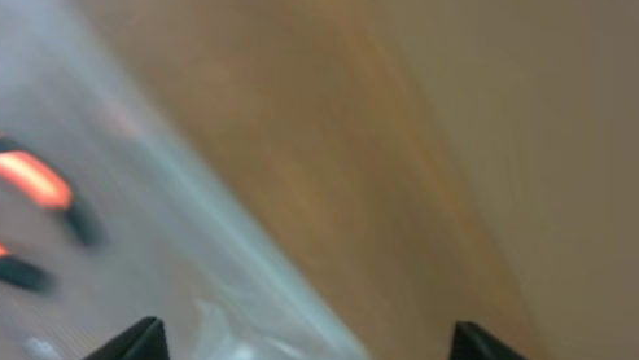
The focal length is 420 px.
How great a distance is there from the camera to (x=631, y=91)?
270 millimetres

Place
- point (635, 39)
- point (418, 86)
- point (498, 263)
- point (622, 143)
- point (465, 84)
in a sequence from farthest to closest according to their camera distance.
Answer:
point (498, 263)
point (418, 86)
point (465, 84)
point (622, 143)
point (635, 39)

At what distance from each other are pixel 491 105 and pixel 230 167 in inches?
8.39

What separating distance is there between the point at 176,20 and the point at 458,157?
26.5 cm

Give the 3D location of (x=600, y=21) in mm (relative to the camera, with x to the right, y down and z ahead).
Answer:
(172, -97, 261)

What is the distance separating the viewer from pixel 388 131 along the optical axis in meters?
0.367

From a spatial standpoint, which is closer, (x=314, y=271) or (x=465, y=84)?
(x=314, y=271)

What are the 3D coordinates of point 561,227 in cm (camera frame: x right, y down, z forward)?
(20.5, 4.0, 35.9)

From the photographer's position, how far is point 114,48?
24.8 cm

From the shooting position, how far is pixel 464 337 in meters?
0.087

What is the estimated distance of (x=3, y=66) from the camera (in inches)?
8.49

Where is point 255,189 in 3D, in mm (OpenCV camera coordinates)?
(-44, 7, 290)

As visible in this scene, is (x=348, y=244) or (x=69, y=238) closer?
(x=69, y=238)

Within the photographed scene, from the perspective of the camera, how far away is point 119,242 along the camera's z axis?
0.237 meters

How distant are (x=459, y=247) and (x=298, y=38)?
0.792 feet

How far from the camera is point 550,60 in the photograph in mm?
293

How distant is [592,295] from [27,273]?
16.94 inches

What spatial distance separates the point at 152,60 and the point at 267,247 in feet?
0.469

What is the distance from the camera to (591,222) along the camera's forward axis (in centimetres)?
33.8

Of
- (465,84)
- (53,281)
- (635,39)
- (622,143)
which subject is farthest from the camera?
(465,84)

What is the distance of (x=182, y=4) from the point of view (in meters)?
0.276

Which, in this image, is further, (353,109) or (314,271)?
(353,109)

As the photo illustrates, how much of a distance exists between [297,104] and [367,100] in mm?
71
